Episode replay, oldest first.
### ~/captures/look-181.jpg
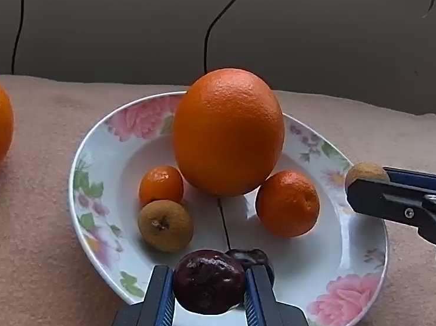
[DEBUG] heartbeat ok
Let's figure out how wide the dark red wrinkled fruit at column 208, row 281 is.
2.3 cm
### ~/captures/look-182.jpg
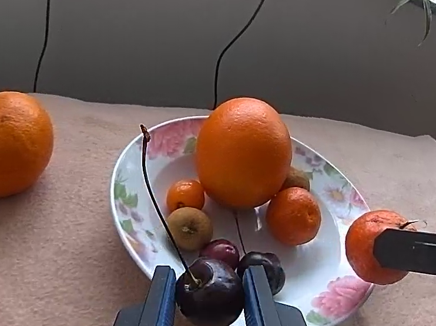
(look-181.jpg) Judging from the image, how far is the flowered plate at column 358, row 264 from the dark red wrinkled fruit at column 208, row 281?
10.9 cm
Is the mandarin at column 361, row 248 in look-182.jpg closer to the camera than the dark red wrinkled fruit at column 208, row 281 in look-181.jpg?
no
